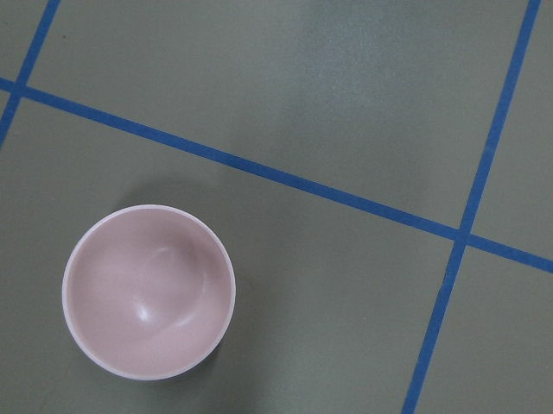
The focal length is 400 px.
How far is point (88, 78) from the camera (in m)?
0.347
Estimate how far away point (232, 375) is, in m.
0.332
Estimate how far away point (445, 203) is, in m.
0.340
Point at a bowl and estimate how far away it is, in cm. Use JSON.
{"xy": [149, 289], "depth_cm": 32.5}
